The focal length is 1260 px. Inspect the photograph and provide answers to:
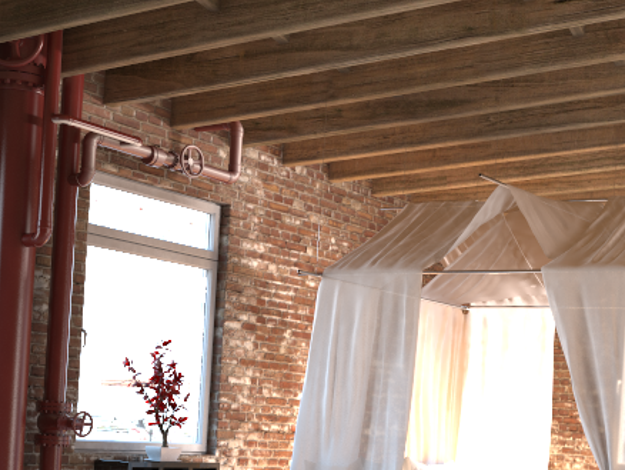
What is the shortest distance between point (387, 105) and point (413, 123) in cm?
22

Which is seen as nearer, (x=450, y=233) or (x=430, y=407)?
(x=450, y=233)

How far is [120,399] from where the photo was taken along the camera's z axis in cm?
864

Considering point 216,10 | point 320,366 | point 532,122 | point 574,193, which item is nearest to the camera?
point 216,10

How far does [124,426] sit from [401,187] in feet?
10.8

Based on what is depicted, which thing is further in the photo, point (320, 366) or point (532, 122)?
point (532, 122)

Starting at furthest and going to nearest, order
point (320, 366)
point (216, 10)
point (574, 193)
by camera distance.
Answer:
point (574, 193), point (320, 366), point (216, 10)

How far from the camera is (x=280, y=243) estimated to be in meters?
9.87

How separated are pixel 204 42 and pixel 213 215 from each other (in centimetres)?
234

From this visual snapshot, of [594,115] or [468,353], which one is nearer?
[594,115]

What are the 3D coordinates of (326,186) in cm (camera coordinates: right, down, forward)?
(11, -38, 1034)

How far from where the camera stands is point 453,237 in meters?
8.09

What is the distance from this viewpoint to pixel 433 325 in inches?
361

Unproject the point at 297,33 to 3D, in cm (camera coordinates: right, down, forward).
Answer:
(-7, -114, 767)

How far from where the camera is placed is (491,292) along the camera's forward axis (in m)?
9.13

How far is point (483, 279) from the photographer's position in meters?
9.01

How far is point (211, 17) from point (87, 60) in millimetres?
933

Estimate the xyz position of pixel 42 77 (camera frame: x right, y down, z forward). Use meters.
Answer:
(-1.49, -0.85, 7.69)

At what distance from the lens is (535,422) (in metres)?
9.02

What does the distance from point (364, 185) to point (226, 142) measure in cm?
169

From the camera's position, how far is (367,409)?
7.75 meters

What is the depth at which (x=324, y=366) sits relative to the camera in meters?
7.91

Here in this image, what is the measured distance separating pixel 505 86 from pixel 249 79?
1.60m
